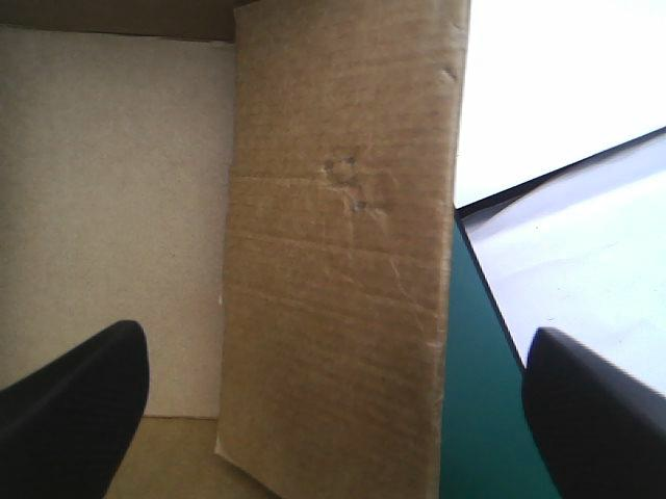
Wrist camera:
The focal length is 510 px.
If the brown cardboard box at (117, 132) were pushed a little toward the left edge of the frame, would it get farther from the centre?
yes
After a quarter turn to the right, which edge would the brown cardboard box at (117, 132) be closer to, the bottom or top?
top
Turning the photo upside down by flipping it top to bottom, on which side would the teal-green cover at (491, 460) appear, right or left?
right
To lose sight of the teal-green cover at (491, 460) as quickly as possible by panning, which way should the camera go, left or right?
left
